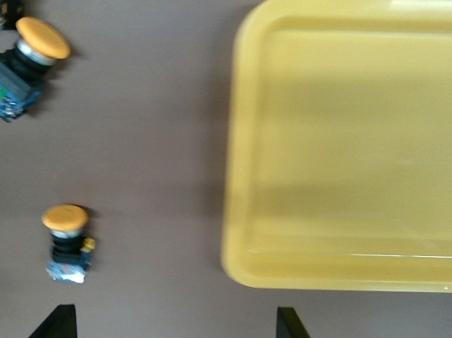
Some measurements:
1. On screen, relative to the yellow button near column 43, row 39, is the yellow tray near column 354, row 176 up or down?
Down
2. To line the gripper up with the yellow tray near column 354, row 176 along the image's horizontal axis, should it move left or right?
Right
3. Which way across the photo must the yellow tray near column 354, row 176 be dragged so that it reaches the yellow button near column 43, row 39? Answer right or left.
Left
